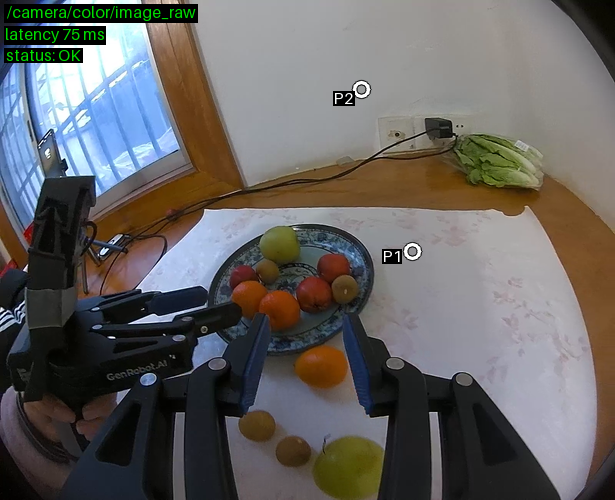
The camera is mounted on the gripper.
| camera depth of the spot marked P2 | 40.4 cm |
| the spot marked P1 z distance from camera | 24.9 cm |
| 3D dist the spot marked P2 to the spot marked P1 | 39.0 cm |
